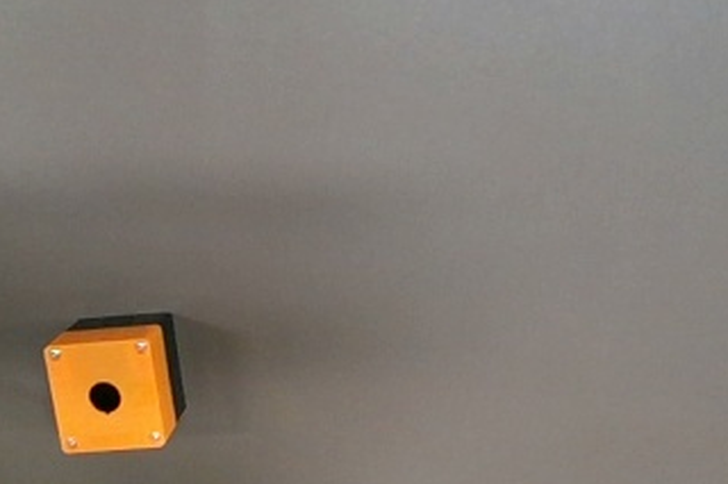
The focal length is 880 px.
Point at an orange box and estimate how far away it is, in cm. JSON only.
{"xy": [117, 391], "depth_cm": 60.1}
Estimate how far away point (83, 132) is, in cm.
61.2
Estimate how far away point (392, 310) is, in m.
0.64
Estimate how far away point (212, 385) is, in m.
0.65
